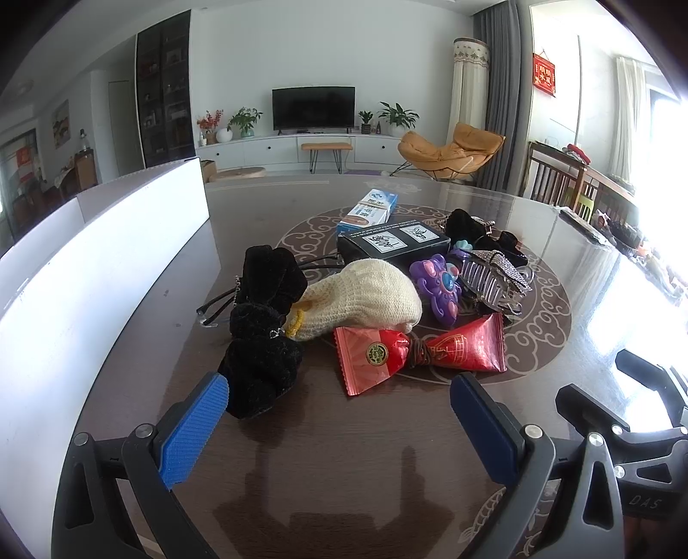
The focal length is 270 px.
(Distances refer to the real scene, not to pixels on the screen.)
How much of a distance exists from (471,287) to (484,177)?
2.75 meters

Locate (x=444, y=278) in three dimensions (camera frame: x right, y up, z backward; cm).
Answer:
(8.6, 1.7, -20.0)

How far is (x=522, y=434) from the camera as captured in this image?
0.197 feet

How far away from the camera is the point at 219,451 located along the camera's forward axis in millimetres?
122

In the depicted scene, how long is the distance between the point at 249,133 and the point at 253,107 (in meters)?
0.32

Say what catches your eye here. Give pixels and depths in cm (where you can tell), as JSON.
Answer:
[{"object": "purple toy", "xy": [437, 284], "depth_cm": 19.4}, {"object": "white box wall", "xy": [86, 275]}, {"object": "black box", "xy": [394, 243], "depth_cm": 23.3}, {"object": "cream knit pouch", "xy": [366, 299], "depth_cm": 16.5}, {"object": "toothpaste box", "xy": [370, 207], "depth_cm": 32.8}, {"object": "red candy-shaped packet", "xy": [417, 351], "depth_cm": 16.1}]

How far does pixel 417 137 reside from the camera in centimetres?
185.1

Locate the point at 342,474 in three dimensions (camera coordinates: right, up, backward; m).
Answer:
(0.003, -0.092, -0.118)

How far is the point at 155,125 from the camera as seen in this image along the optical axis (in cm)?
210.5

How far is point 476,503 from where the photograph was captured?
97 mm

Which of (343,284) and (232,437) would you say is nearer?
(232,437)

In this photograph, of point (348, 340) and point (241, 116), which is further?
point (241, 116)

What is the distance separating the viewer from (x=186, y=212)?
0.30 meters

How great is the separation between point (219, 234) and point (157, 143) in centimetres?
334.0

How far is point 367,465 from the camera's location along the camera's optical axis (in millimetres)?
122

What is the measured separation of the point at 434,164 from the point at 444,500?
2030 mm

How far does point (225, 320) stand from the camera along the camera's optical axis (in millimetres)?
203

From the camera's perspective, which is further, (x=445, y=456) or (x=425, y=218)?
(x=425, y=218)
